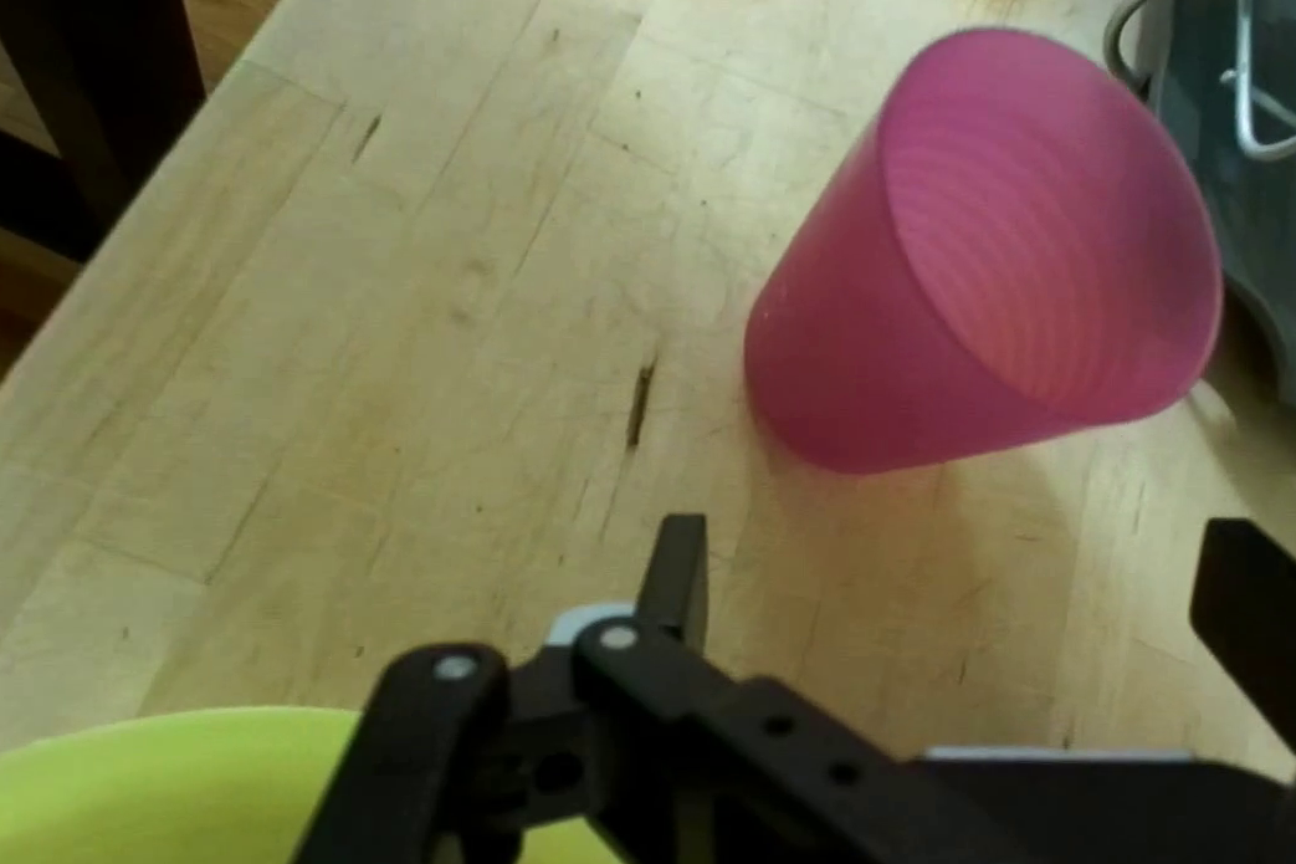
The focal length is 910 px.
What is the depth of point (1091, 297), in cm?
19.4
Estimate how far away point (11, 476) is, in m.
0.157
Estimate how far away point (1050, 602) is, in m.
0.245
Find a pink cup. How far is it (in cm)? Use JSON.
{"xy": [987, 312], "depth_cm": 22.4}
